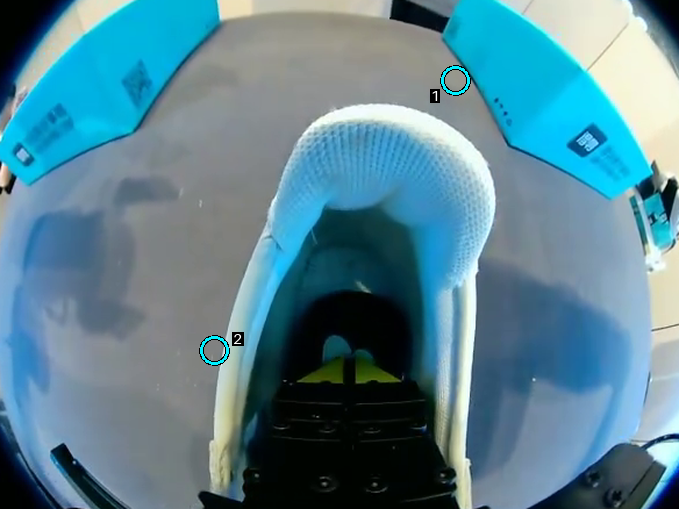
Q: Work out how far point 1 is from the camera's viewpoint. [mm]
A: 238
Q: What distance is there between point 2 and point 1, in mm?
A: 384
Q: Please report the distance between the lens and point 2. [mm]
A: 127
